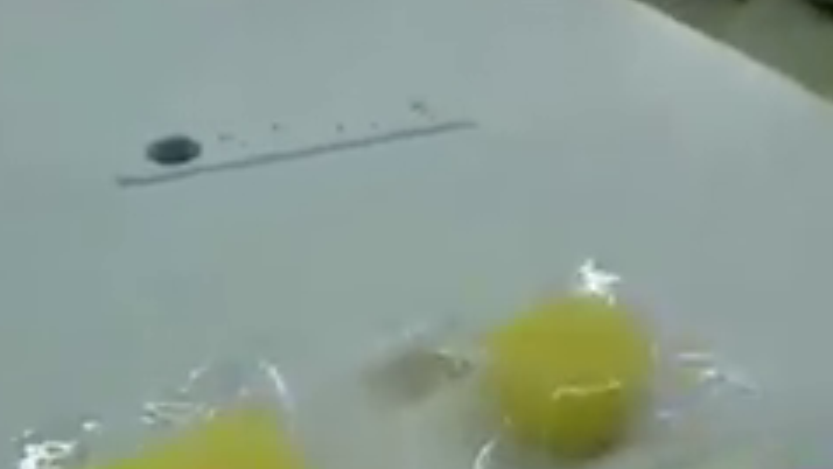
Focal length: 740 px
**How wide is the yellow round block at 572,358, for grasping purposes (cm)? A rough figure will do.**
8 centimetres

**Find the depth of the yellow round block at 572,358. Give it in cm. A rough figure will do.**
34 centimetres

